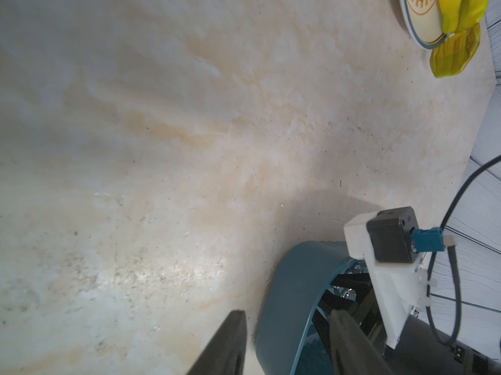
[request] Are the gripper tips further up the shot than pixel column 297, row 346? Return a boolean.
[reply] true
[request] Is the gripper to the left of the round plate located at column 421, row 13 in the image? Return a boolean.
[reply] true
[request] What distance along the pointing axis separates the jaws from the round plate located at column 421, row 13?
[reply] approx. 25.7 centimetres
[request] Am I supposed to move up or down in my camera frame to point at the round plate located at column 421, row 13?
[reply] up
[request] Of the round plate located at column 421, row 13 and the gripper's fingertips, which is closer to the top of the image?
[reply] the round plate located at column 421, row 13
